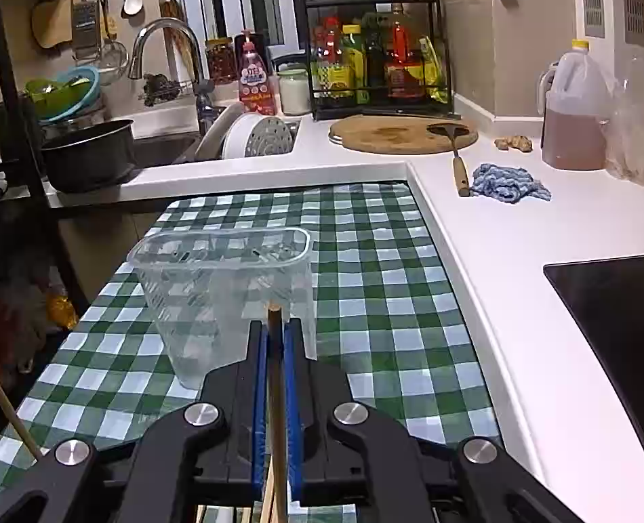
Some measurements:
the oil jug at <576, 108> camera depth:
627 mm
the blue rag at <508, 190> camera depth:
585 mm
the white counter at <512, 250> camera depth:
470 mm
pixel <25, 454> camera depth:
301 mm
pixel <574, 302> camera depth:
368 mm
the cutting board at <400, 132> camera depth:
881 mm
